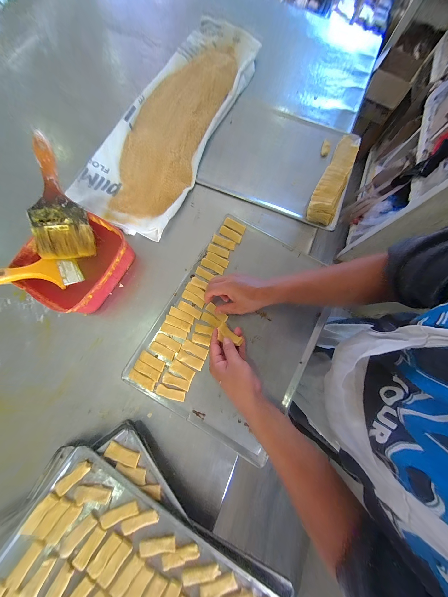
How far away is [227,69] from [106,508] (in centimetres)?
113.7

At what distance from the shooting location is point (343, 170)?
19.89 inches

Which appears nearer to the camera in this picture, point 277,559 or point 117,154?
point 277,559

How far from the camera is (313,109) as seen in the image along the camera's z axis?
0.597 m

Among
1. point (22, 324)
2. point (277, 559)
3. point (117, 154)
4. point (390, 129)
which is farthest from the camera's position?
point (390, 129)

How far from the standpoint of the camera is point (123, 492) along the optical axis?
0.313 meters

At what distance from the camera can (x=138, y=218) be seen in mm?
463

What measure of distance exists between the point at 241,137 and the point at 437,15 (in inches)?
78.97

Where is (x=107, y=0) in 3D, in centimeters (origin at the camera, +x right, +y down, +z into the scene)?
(-45.6, -116.8, 74.4)

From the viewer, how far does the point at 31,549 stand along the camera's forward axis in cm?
28.7

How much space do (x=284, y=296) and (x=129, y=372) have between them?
346mm

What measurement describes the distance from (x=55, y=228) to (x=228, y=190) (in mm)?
399

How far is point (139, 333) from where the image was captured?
41.1 cm

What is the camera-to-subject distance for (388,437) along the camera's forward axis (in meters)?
0.197

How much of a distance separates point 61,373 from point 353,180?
181.8 centimetres

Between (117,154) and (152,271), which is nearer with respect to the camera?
(152,271)

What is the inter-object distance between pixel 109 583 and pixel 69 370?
0.334 m

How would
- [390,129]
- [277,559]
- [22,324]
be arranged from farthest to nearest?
1. [390,129]
2. [22,324]
3. [277,559]

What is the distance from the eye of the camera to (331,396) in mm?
323

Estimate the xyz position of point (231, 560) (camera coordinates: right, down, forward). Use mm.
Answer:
(13, 427, 309)

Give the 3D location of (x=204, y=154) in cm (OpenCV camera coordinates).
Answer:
(-5.5, -40.0, 52.6)

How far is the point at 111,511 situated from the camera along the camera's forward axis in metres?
0.308
